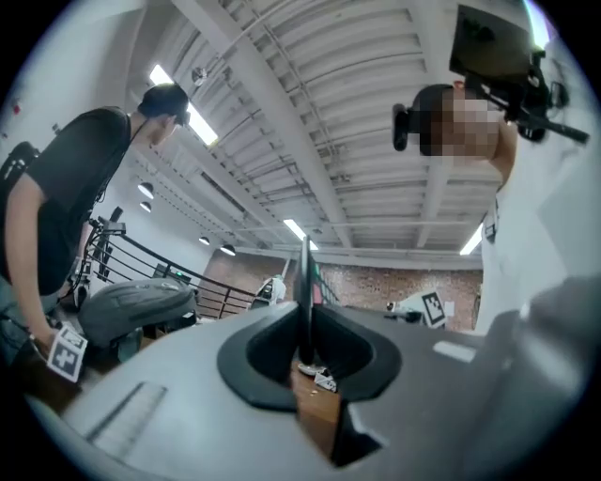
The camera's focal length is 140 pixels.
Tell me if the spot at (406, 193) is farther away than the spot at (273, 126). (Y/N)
Y
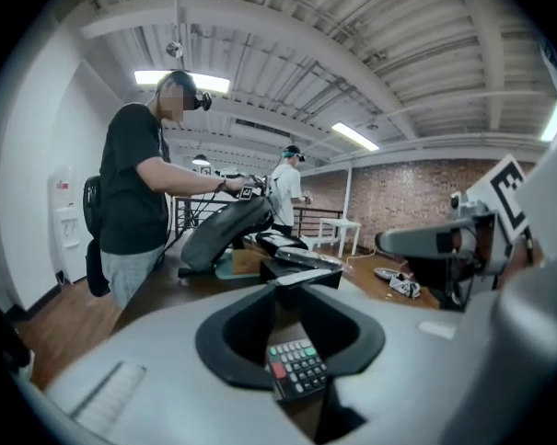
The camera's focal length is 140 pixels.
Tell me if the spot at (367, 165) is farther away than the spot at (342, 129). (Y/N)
Y
